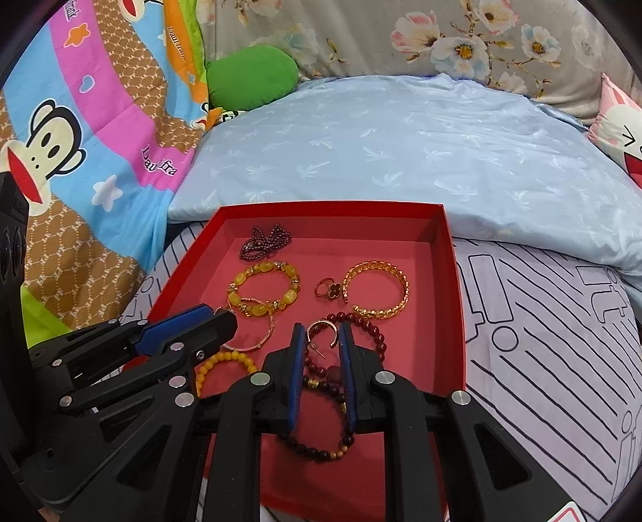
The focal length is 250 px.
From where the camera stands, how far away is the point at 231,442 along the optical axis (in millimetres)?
50

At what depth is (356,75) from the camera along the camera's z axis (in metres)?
0.718

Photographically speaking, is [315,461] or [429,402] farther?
[315,461]

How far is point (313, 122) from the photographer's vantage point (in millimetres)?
439

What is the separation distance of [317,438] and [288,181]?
0.896 feet

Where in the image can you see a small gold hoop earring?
[323,333]

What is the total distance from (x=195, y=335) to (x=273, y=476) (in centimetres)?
11.3

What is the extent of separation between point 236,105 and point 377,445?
35.17 inches

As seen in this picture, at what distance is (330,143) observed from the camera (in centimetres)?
34.9

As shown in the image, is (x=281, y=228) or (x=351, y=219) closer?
(x=351, y=219)

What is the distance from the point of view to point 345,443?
0.132 meters

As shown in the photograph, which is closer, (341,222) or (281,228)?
(341,222)

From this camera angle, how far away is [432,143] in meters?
0.311

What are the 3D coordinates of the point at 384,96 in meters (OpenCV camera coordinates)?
(0.168, -0.467, 0.538)

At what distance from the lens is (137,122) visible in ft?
1.081

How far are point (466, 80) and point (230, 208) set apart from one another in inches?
36.62

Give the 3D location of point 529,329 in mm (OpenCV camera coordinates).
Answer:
(177, 50, 153)

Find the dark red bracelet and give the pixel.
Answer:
(361, 321)

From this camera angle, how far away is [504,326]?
163mm
